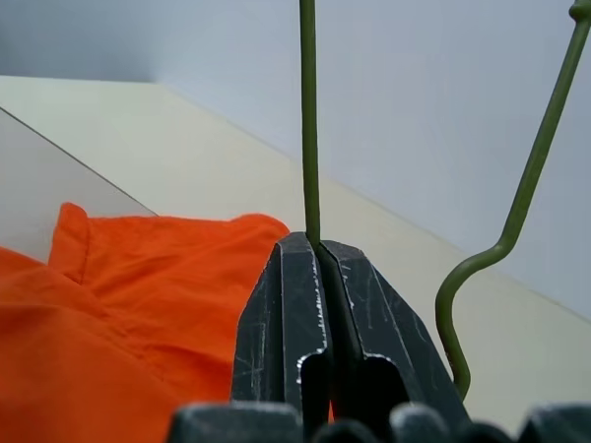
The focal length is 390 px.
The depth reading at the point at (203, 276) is 32.2 cm.
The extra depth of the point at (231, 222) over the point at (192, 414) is 36.7 cm.
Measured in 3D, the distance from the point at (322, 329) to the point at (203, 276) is 27.5 cm.
